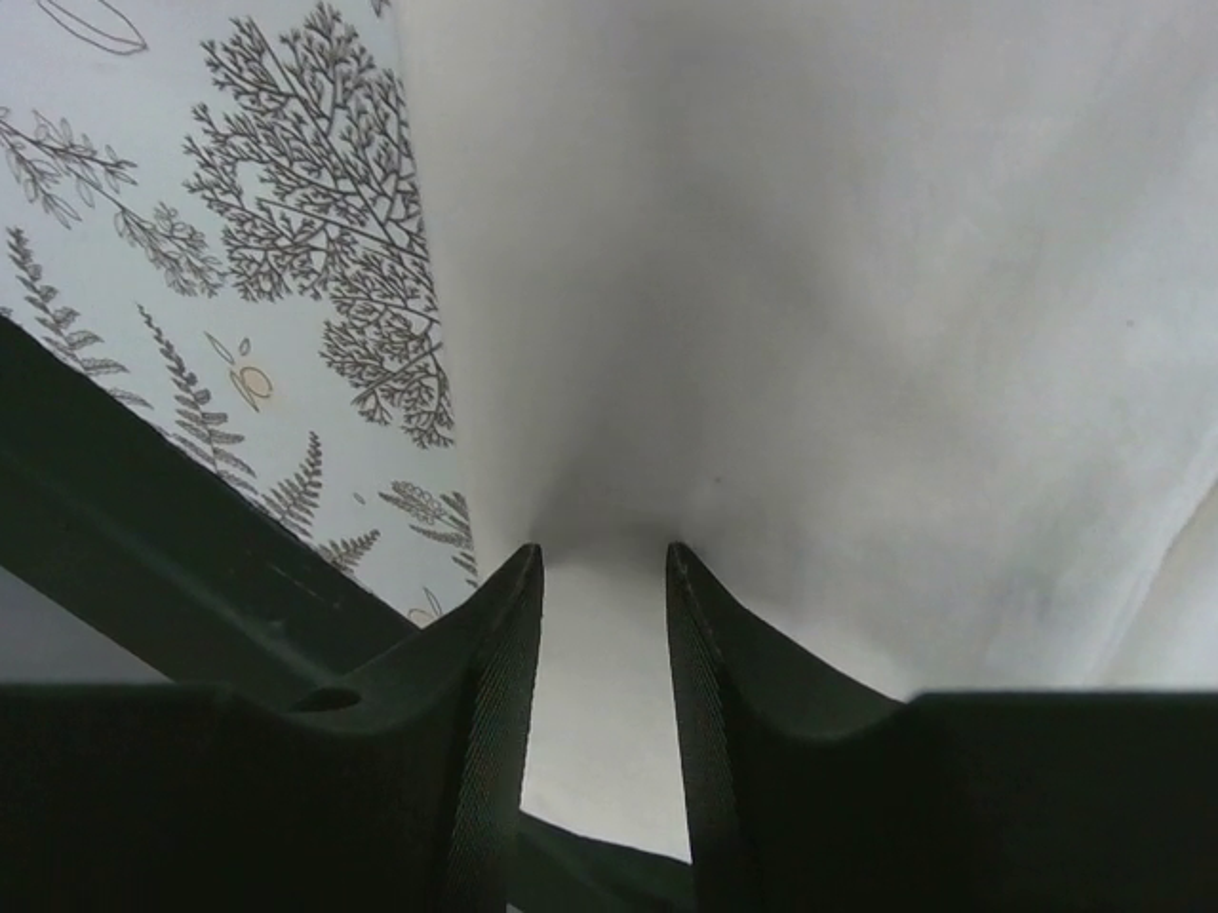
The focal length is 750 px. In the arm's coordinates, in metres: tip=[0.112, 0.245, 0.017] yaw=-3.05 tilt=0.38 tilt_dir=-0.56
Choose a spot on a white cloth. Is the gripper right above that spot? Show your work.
White cloth: pixel (830, 290)
Spot straight below the gripper: (611, 543)
Gap right in the picture: about 0.035 m
Gap up in the picture: about 0.060 m
Picture right, in the arm's axes = (cos(yaw), sin(yaw)) = (cos(-3.05), sin(-3.05)) = (-0.996, -0.091)
Picture up, in the arm's axes = (-sin(yaw), cos(yaw)) = (0.091, -0.996)
Move = gap right * picture right + gap up * picture up = 0.035 * (-0.996, -0.091) + 0.060 * (0.091, -0.996) = (-0.029, -0.063) m
Target = tip + move = (0.112, 0.245) + (-0.029, -0.063) = (0.083, 0.182) m
Length of the move = sqrt((-0.029)^2 + (-0.063)^2) = 0.069 m
Lined up (within 0.02 m)? 0.069 >= 0.02, so no
